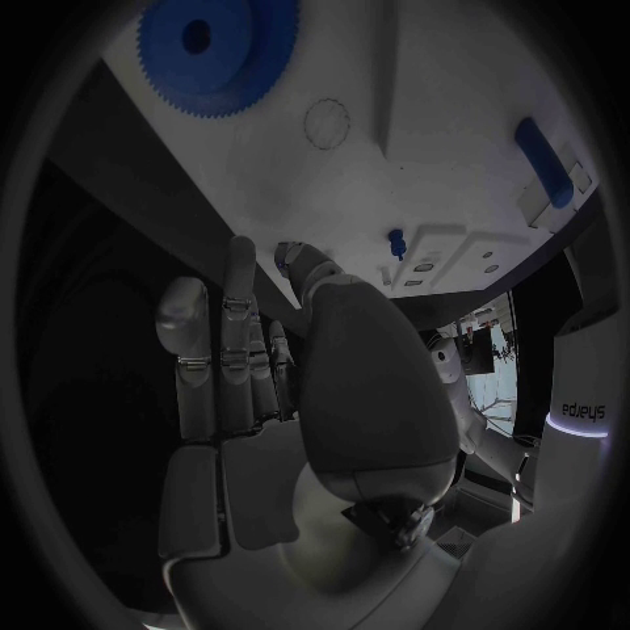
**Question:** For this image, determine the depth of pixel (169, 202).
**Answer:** About 10 centimetres from the camera.

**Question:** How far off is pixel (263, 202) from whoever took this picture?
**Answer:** It's roughly 11 centimetres from the lens.

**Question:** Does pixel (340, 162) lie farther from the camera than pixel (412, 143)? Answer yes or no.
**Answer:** Yes.

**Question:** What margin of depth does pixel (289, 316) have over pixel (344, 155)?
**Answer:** Around 34 centimetres deeper.

